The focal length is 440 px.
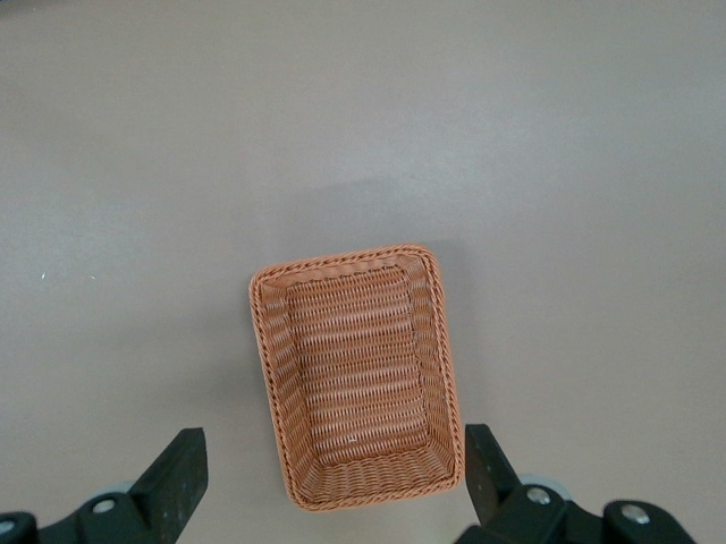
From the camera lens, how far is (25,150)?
0.598m

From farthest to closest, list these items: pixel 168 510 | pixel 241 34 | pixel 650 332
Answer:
pixel 650 332
pixel 241 34
pixel 168 510

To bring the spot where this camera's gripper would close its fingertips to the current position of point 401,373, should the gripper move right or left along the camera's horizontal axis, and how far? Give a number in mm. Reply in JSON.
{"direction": "right", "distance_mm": 61}

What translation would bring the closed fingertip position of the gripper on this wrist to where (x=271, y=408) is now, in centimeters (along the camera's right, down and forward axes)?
(-11.3, 11.8, 41.3)

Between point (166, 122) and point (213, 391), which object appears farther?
point (213, 391)

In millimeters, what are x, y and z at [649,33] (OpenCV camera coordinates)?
(378, -321, 580)

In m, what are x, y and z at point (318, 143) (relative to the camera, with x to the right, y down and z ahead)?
(-0.065, -0.178, 0.597)

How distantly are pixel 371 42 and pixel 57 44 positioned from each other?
42.0 cm

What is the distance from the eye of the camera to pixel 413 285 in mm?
600

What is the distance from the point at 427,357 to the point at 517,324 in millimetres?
140

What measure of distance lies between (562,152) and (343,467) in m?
0.542

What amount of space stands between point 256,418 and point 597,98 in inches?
25.72

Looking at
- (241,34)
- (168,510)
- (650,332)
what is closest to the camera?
(168,510)

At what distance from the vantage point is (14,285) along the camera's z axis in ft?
2.028

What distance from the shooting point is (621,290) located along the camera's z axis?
617 millimetres

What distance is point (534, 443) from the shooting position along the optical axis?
0.640m

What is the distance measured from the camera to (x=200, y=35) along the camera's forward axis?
58.1 centimetres

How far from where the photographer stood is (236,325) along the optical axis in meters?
0.624

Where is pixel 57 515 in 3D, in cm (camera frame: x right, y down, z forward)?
(-45.8, 35.9, 64.7)

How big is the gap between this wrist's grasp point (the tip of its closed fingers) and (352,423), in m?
0.496

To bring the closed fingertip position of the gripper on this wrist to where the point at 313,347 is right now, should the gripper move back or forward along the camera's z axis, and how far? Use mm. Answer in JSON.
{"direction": "forward", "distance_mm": 458}

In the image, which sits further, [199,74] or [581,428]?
[581,428]

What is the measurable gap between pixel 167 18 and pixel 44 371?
525 mm

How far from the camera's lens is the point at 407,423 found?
63.5 cm

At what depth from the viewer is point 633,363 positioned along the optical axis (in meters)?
0.628

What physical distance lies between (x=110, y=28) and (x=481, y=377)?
2.291 ft

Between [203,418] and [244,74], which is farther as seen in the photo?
[203,418]
